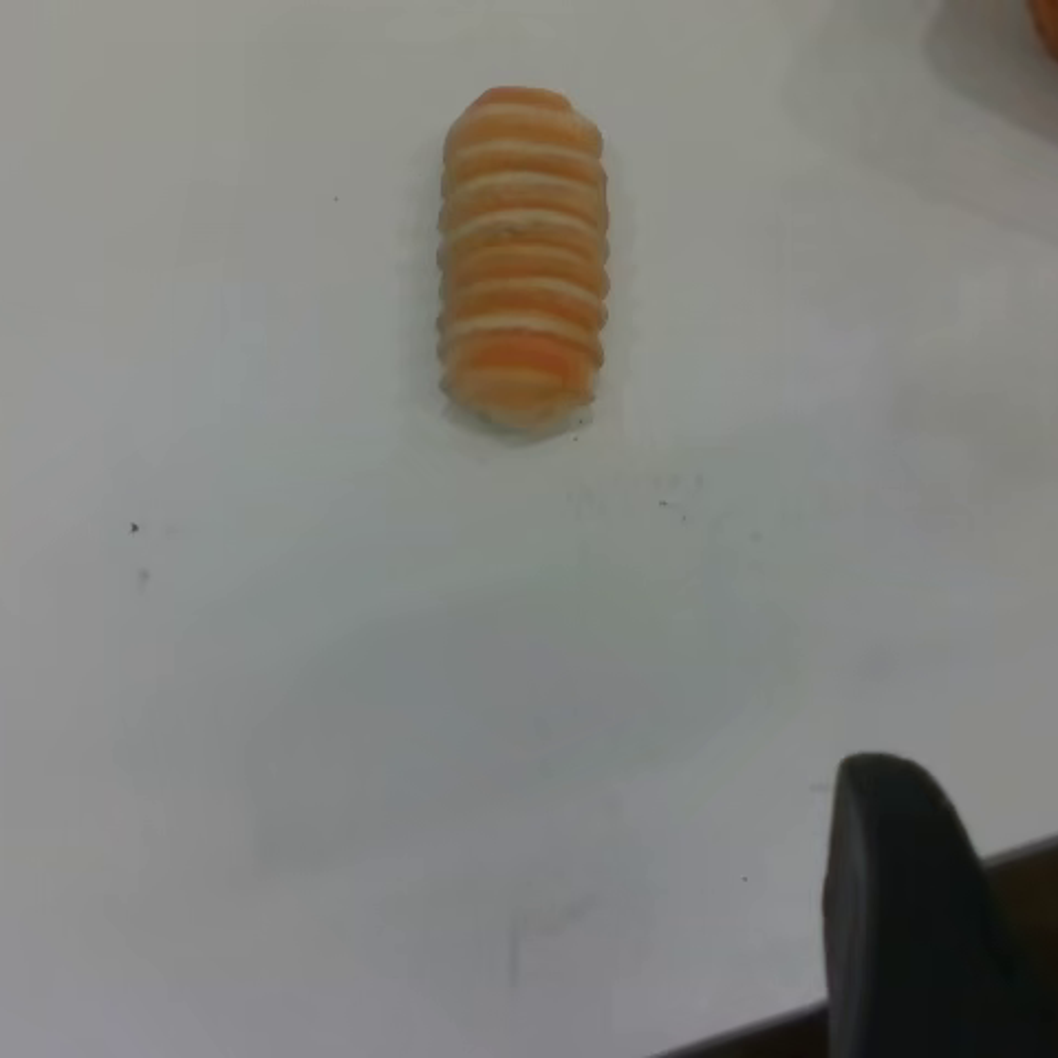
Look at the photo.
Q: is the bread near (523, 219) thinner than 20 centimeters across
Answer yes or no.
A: yes
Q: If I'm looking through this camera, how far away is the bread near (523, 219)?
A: 49.5 centimeters
